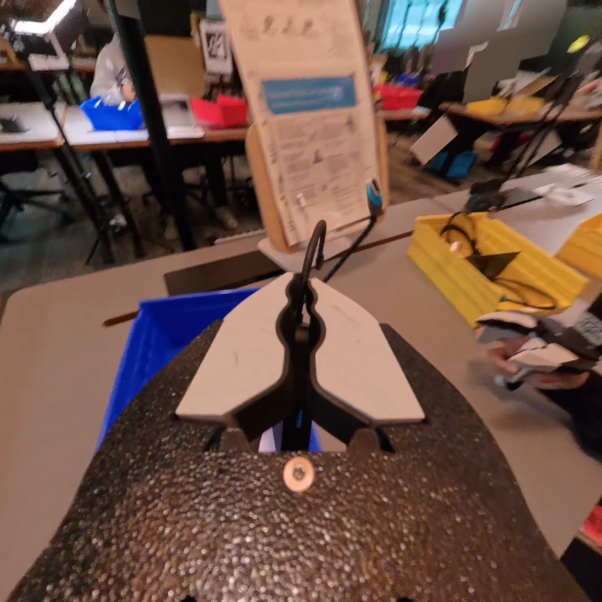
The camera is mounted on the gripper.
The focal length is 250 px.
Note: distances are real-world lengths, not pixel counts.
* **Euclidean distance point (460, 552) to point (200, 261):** 64.9 cm
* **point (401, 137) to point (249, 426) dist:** 566.4 cm
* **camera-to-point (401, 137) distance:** 453.6 cm
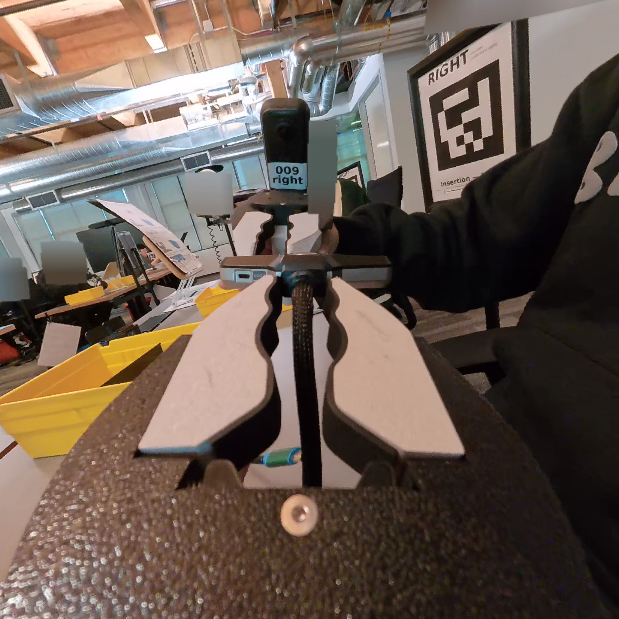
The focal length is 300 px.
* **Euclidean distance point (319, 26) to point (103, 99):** 241.9 cm
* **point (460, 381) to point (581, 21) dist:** 324.8 cm
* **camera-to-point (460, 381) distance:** 7.9 cm
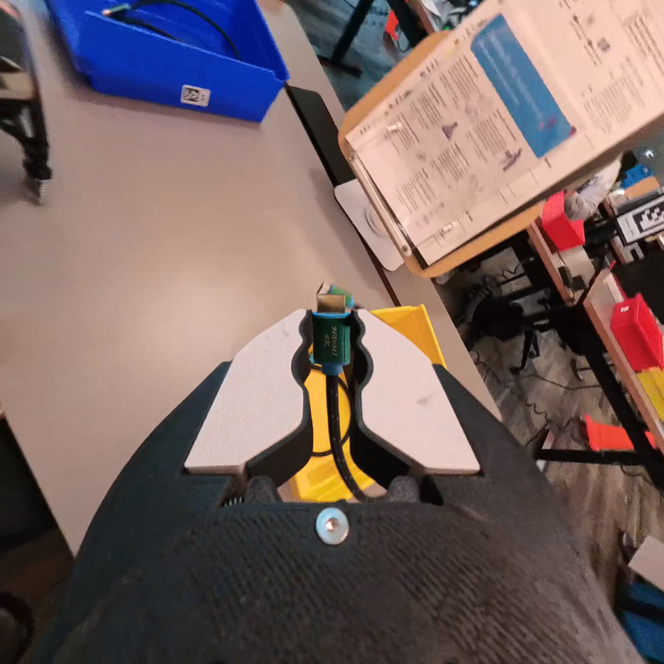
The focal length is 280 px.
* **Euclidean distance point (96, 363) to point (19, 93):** 24.5 cm
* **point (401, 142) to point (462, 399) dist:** 54.6 cm
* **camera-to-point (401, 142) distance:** 48.9 cm
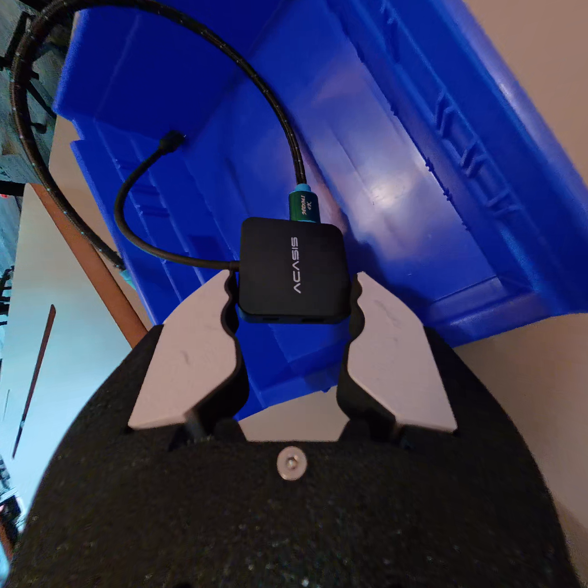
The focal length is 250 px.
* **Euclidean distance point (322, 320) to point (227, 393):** 7.1 cm
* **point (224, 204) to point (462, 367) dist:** 24.9 cm
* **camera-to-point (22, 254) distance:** 49.8 cm
